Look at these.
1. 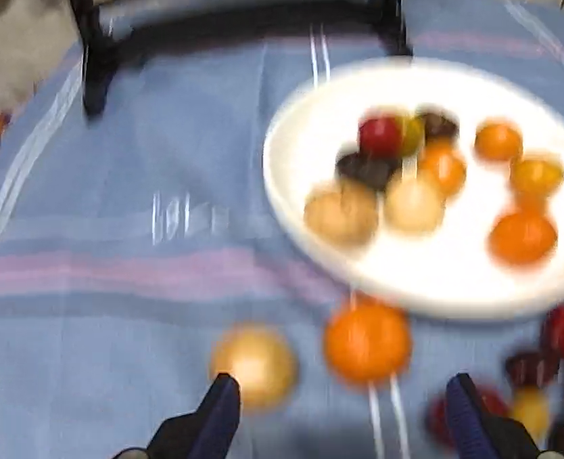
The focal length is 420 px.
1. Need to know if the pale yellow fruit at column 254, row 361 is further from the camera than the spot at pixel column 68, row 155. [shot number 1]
No
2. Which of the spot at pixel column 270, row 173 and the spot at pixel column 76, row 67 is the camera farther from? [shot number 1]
The spot at pixel column 76, row 67
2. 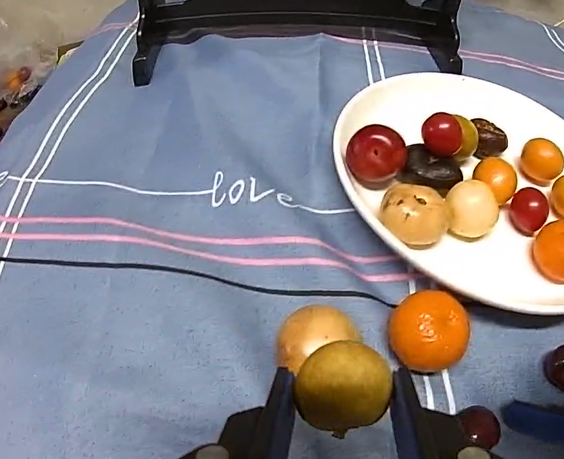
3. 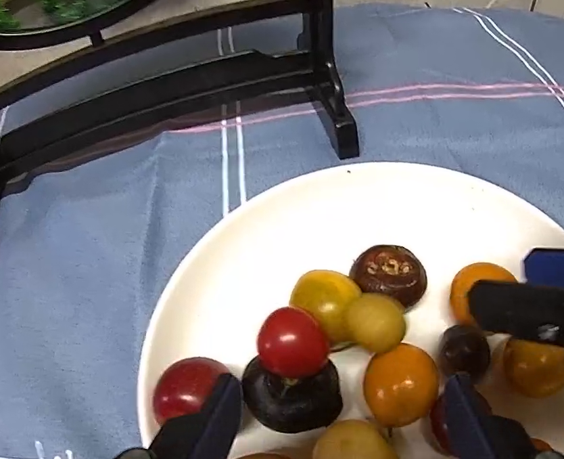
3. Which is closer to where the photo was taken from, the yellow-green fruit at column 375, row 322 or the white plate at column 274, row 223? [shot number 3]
The yellow-green fruit
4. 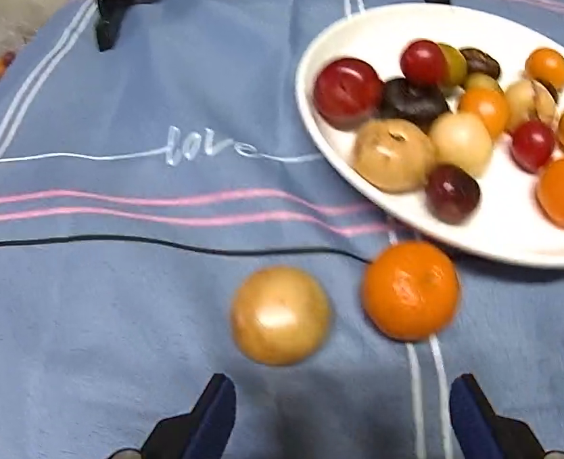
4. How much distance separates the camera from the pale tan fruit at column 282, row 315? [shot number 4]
About 0.175 metres
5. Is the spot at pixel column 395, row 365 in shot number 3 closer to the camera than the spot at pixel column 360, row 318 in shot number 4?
Yes
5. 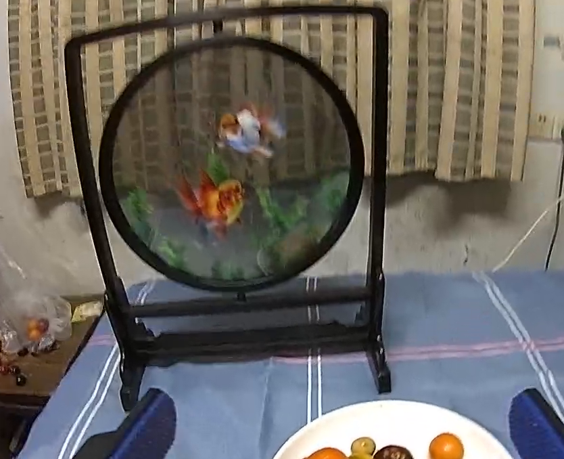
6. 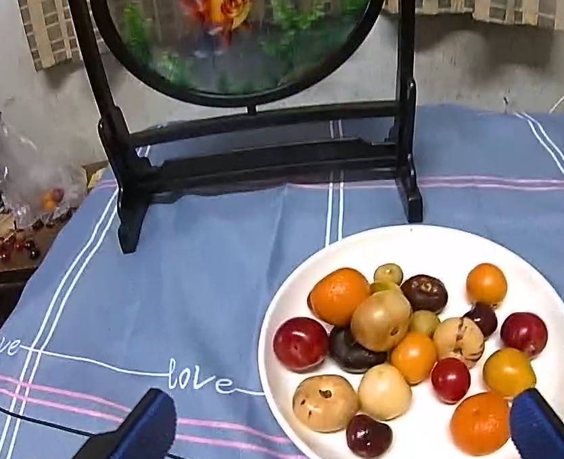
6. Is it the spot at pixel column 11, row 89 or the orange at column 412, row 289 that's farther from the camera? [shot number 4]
The spot at pixel column 11, row 89
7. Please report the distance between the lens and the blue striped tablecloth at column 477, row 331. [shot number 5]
About 0.547 metres
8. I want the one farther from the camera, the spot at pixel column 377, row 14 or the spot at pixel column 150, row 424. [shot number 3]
The spot at pixel column 377, row 14
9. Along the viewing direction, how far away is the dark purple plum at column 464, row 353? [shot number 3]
About 0.164 metres
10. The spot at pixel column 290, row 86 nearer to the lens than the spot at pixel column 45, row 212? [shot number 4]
No
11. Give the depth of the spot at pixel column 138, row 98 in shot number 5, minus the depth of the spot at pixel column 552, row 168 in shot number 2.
0.136 metres
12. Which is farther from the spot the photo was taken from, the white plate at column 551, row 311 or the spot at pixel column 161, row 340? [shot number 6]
The spot at pixel column 161, row 340
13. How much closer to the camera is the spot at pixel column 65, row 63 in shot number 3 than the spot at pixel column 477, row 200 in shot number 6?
0.168 metres
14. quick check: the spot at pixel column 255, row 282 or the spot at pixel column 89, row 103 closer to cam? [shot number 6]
The spot at pixel column 255, row 282
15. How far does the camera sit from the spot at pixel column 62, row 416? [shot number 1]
About 0.207 metres
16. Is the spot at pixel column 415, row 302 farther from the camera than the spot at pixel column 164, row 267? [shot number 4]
No
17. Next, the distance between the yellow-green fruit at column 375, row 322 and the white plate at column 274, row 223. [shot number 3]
About 0.098 metres
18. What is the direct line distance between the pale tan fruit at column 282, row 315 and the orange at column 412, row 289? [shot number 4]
About 0.057 metres
